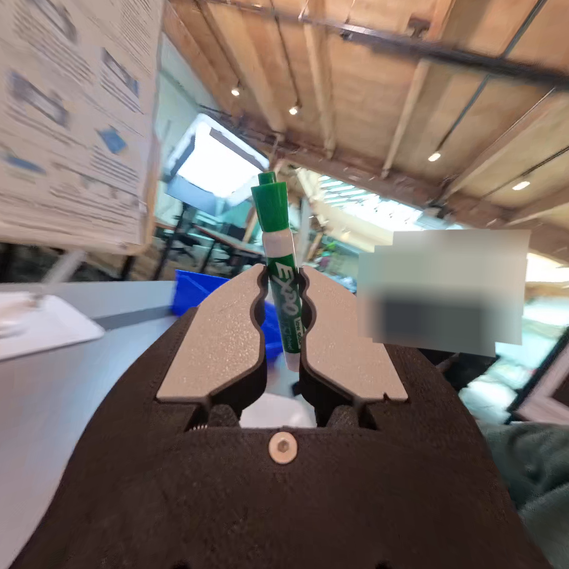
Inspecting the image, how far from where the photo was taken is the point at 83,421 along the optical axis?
264mm

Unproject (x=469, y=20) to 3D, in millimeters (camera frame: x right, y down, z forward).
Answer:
(1616, -2302, 2085)

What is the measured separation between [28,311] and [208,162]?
1.701 feet

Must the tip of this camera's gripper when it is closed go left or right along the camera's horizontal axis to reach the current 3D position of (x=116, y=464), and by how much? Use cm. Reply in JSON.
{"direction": "left", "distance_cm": 3.5}

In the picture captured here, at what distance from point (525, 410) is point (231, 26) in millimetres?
4643

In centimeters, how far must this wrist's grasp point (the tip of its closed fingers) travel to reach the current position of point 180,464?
10.9

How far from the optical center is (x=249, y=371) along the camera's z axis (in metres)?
0.070

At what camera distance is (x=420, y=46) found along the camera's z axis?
79.12 inches

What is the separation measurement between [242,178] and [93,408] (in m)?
0.652

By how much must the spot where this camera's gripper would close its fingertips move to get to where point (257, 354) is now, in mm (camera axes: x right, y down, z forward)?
(-8, 31, -69)

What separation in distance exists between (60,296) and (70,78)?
1.197 ft

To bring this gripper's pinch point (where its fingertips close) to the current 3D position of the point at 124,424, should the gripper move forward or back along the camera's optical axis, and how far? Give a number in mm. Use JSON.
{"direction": "back", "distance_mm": 87}

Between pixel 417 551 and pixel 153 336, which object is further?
pixel 153 336

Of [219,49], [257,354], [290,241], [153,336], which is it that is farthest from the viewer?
[219,49]

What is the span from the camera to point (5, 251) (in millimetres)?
1210

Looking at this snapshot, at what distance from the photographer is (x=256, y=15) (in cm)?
301.8

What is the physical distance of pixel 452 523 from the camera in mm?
41

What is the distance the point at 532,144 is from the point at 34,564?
15.504 ft

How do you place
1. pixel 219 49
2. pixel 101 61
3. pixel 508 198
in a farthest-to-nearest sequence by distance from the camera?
pixel 508 198
pixel 219 49
pixel 101 61

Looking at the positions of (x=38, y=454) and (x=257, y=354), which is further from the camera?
(x=38, y=454)

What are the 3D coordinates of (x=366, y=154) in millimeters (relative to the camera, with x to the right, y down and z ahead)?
(1714, -2718, 4992)

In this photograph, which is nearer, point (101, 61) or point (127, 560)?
point (127, 560)

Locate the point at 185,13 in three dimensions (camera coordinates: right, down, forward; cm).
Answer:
(-144.7, -398.1, 350.7)

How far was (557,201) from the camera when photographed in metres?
3.513

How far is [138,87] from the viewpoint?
15.30 inches

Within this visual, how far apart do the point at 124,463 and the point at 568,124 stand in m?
4.388

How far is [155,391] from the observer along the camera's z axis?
6.4 centimetres
